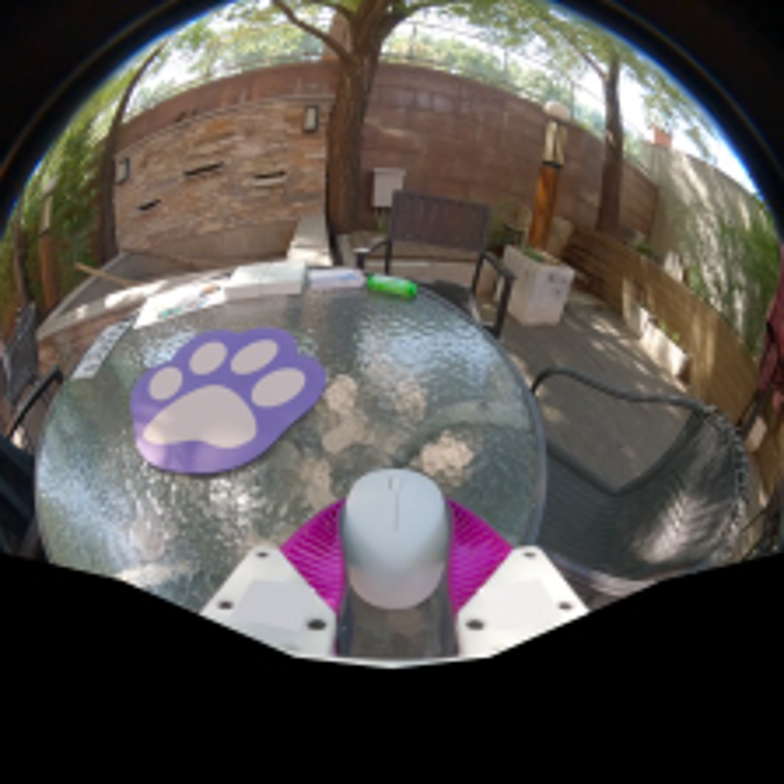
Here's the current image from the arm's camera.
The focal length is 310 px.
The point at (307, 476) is zero centimetres above the table.
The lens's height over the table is twenty-four centimetres.
